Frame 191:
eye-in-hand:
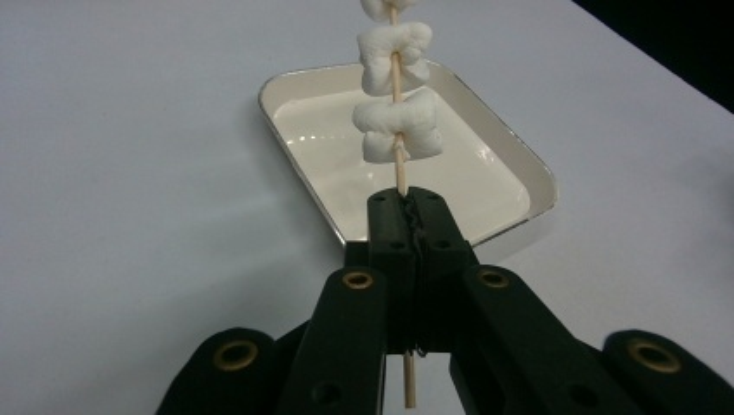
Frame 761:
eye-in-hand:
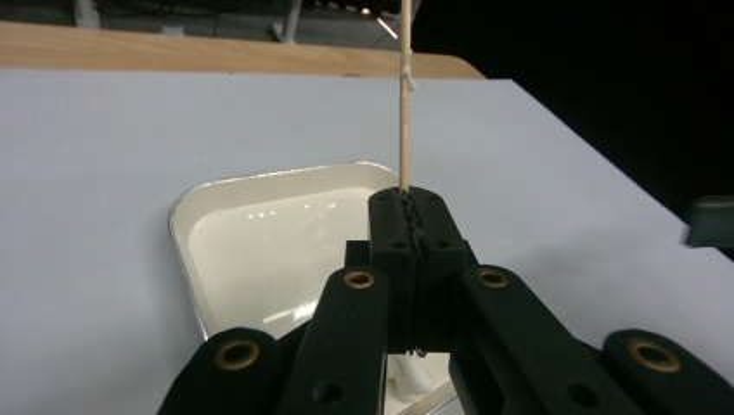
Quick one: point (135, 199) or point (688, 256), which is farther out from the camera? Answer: Point (688, 256) is deeper.
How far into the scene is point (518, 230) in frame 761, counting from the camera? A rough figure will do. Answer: Depth: 12 inches.
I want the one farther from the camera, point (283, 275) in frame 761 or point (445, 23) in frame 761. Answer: Point (445, 23) in frame 761, I'd say.
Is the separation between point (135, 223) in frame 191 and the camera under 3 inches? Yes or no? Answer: No
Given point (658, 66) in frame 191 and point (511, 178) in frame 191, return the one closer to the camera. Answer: Going with point (511, 178) in frame 191.
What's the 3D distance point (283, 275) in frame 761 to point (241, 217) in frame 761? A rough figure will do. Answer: About 2 inches.
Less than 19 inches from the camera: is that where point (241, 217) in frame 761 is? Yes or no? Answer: Yes
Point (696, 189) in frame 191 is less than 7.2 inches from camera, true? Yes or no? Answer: No
